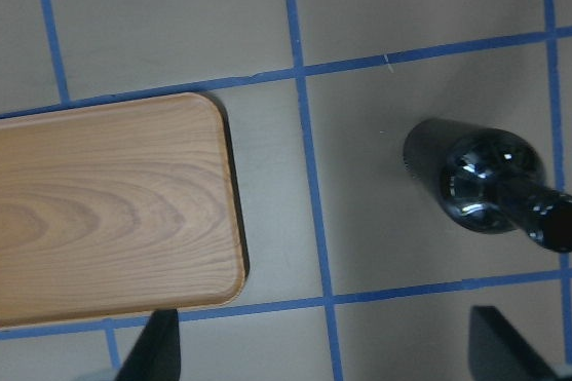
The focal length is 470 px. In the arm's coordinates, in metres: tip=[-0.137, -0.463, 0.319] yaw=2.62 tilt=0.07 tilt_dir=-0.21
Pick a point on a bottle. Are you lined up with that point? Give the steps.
Bottle: at (483, 173)
Going straight down, the gripper lands at: (318, 164)
Gap right in the picture ≈ 0.105 m
Gap up in the picture ≈ 0.022 m
Picture right, in the arm's axes = (cos(yaw), sin(yaw)) = (cos(2.62), sin(2.62)) = (-0.867, 0.498)
Picture up, in the arm's axes = (-sin(yaw), cos(yaw)) = (-0.498, -0.867)
Move = gap right × picture right + gap up × picture up = 0.105 × (-0.867, 0.498) + 0.022 × (-0.498, -0.867) = (-0.102, 0.033) m
New position = tip + move = (-0.137, -0.463) + (-0.102, 0.033) = (-0.239, -0.430) m
Distance to move = √((-0.102)² + 0.033²) = 0.107 m
Lined up (within 0.02 m)? 0.107 ≥ 0.02, so no
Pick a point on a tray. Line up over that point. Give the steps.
Tray: at (94, 211)
Going straight down, the gripper lands at: (318, 164)
Gap right in the picture ≈ -0.234 m
Gap up in the picture ≈ -0.050 m
Picture right, in the arm's axes = (cos(yaw), sin(yaw)) = (cos(2.62), sin(2.62)) = (-0.867, 0.498)
Picture up, in the arm's axes = (-sin(yaw), cos(yaw)) = (-0.498, -0.867)
Move = gap right × picture right + gap up × picture up = -0.234 × (-0.867, 0.498) + (-0.050) × (-0.498, -0.867) = (0.228, -0.073) m
New position = tip + move = (-0.137, -0.463) + (0.228, -0.073) = (0.091, -0.536) m
Distance to move = √(0.228² + (-0.073)²) = 0.239 m
Lined up before moving (within 0.02 m)? 0.239 ≥ 0.02, so no
